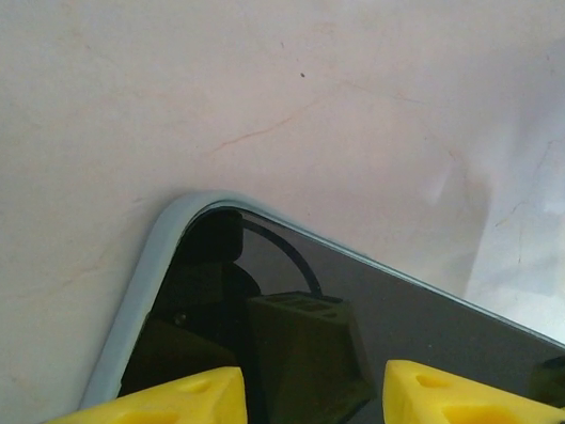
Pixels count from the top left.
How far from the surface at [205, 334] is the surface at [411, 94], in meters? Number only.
0.114
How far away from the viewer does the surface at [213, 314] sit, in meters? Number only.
0.096
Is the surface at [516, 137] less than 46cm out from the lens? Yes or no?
yes
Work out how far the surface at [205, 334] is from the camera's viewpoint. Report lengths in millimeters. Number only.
94
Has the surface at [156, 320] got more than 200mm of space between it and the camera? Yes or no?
no
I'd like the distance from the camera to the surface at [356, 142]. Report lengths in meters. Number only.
0.138
